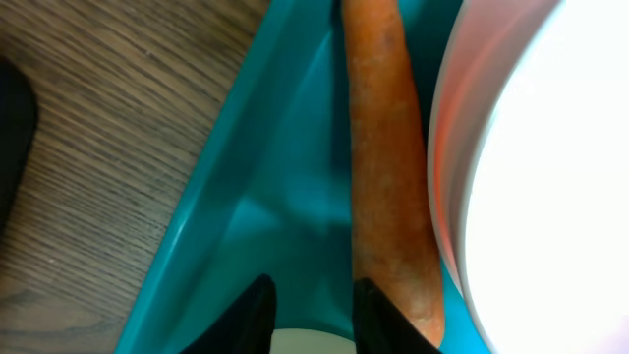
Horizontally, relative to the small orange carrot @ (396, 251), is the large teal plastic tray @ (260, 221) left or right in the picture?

Left

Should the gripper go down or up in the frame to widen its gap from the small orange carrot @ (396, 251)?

Down

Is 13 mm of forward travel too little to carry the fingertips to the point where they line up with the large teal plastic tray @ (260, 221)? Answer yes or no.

Yes

